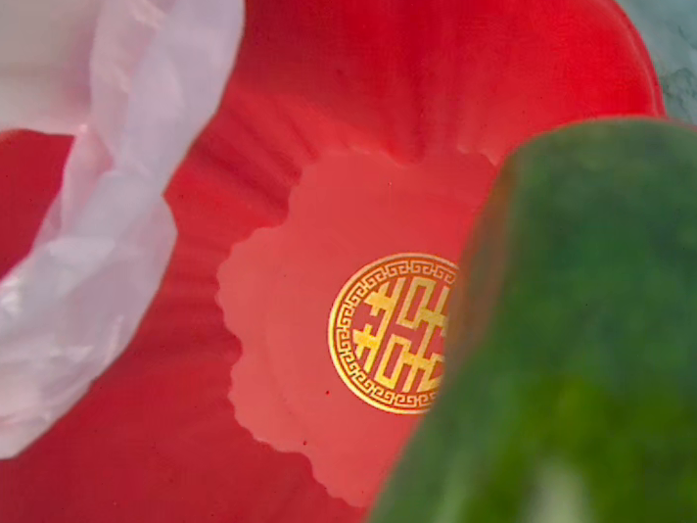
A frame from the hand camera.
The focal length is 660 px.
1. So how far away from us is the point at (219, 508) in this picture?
26.7 cm.
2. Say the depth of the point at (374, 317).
25.7 cm.
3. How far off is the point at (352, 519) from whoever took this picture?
27.2 cm.
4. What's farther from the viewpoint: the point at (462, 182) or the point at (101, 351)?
The point at (462, 182).
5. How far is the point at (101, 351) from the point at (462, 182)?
13.3 cm.
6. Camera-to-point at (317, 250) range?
25.4 cm.
